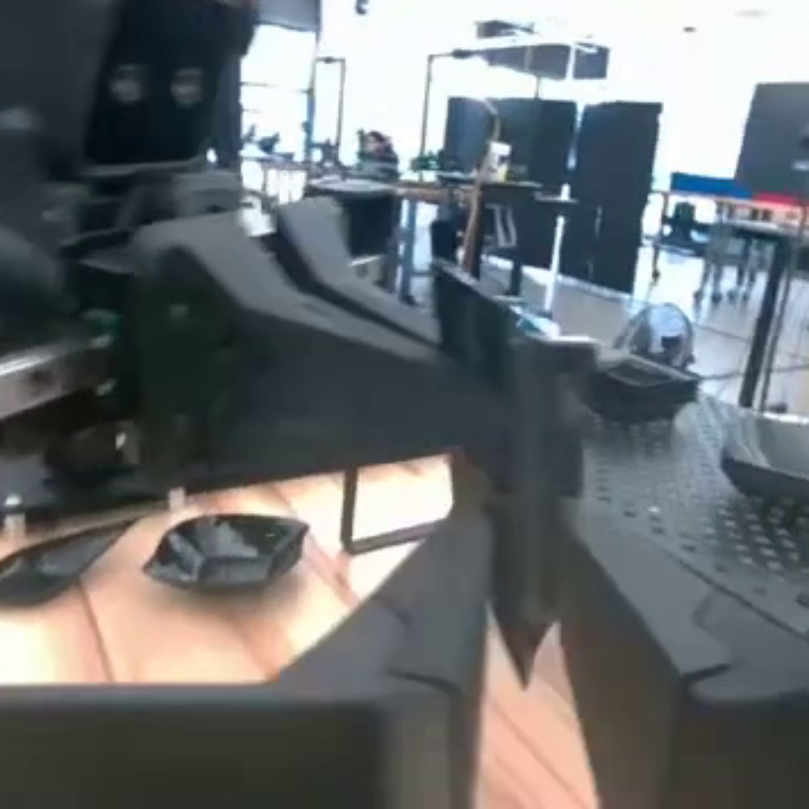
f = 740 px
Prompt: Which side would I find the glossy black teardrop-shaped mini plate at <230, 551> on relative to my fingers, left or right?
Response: left

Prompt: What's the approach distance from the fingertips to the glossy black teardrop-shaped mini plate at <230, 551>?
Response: 11.9 inches

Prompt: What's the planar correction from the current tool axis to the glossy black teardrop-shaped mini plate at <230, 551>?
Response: left by 5.9 inches, down by 7.5 inches

